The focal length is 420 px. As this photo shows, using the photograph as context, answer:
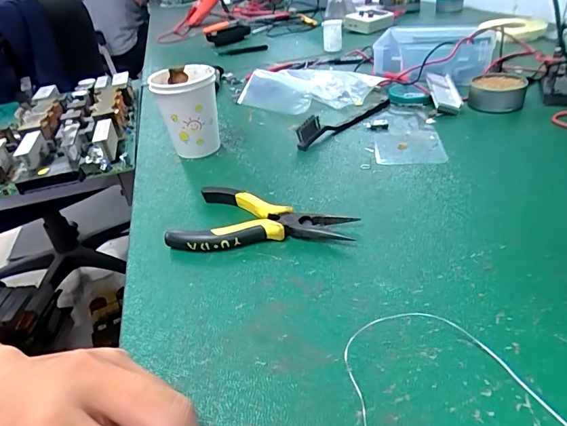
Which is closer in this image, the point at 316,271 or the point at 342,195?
the point at 316,271

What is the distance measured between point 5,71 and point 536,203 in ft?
3.02

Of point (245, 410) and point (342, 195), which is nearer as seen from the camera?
point (245, 410)

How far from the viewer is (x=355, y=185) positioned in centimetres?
40.6

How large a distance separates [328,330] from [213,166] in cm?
26.6

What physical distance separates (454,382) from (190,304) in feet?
0.58

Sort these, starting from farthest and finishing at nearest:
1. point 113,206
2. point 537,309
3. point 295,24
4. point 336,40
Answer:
point 113,206, point 295,24, point 336,40, point 537,309

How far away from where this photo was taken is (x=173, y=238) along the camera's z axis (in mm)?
344

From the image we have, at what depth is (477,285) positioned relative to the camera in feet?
0.93

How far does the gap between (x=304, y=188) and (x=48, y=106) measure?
42.5 cm

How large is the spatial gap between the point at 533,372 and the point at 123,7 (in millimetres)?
2424

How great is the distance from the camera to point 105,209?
154.6 cm

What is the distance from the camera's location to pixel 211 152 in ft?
1.61

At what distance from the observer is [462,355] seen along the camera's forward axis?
239 mm

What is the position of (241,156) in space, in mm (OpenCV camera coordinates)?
(-49, -67, 492)

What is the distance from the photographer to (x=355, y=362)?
0.24 meters

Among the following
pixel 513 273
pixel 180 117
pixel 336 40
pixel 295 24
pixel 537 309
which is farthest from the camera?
pixel 295 24

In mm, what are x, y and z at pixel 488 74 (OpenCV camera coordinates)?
(270, -182, 548)

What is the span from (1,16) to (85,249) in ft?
2.73

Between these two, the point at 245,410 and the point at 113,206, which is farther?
the point at 113,206

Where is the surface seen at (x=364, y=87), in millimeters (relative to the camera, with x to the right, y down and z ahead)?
(114, -177, 586)

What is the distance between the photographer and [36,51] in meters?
0.84

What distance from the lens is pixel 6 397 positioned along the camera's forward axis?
0.17 m
